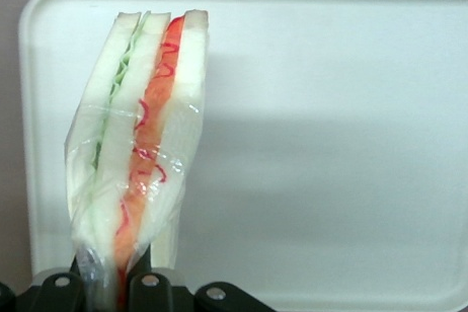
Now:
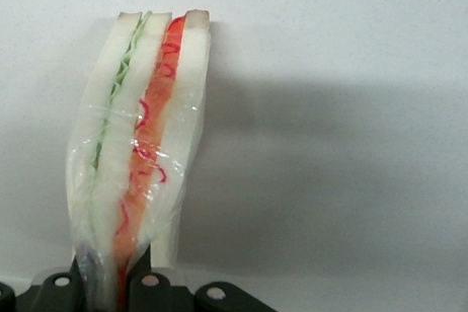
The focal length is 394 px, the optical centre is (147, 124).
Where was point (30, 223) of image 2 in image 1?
hidden
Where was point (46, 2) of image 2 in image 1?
hidden
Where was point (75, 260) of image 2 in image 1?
on the gripper
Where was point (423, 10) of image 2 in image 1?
[412, 70]
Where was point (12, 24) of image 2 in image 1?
hidden
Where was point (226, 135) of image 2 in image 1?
[285, 160]
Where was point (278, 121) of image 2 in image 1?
[321, 148]
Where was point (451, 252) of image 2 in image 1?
[443, 233]
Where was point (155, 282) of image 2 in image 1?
on the gripper
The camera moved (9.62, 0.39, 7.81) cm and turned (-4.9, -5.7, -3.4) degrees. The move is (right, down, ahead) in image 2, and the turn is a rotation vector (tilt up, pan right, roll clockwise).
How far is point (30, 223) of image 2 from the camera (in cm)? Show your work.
Match in image 1: hidden, so can't triangulate
Depth by eye ≈ 26.6 cm
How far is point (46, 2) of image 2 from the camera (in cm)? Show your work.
Match in image 1: hidden, so can't triangulate
Depth by eye ≈ 22.2 cm
